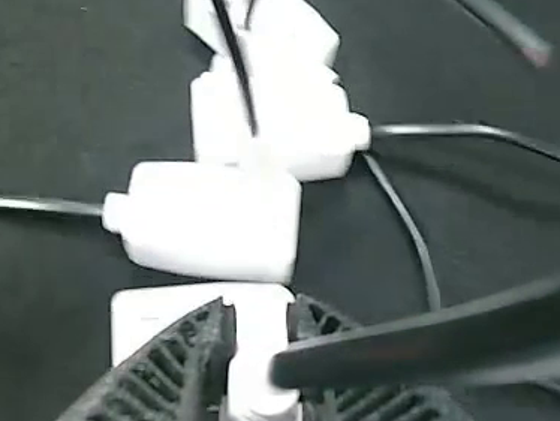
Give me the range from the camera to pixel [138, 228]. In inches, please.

It's about 7.8 in away.

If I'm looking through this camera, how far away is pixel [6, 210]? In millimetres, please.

213 mm from the camera.

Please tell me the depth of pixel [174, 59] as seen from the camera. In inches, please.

Looks like 9.7 in.

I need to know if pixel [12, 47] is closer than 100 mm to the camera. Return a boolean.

false

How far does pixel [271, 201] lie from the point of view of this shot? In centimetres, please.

Somewhere near 18.8 cm.

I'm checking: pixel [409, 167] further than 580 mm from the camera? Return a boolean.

false

